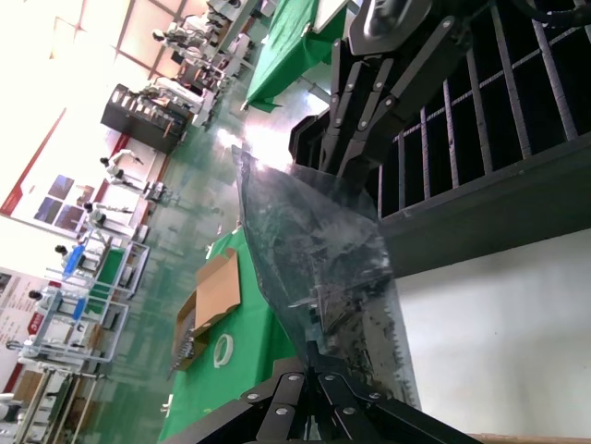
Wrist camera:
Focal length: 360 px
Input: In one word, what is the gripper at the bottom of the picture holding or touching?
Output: Bag
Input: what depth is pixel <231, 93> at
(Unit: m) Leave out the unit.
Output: 5.71
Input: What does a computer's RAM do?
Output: It temporarily holds the data and programs the computer is currently using.
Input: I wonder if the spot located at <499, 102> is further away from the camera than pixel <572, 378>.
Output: yes
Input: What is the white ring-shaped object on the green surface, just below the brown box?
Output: A roll of tape
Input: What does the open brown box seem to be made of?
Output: It seems to be made of cardboard.
